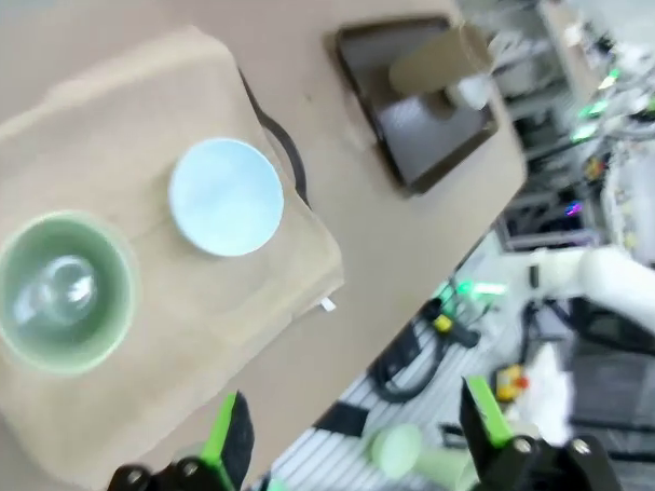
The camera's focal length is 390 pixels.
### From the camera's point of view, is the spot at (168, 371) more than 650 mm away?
no

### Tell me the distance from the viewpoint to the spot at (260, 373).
~42.3 cm

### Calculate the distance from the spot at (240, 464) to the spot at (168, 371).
~26.7 cm

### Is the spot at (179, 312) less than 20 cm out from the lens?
no

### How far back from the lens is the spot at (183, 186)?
~33.3 cm

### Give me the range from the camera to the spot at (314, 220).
~45.3 cm

